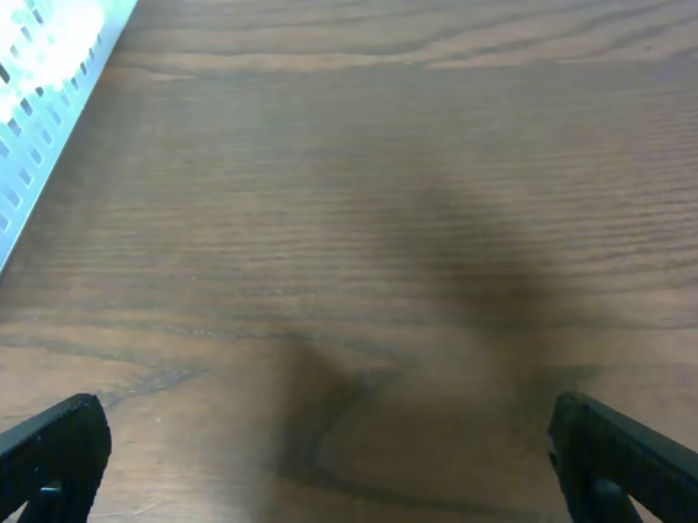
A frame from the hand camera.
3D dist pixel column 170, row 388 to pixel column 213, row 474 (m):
0.038
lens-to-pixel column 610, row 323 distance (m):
0.200
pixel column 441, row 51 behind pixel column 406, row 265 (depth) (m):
0.073
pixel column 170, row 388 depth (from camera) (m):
0.186
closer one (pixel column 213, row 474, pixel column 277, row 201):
pixel column 213, row 474
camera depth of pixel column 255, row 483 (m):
0.169
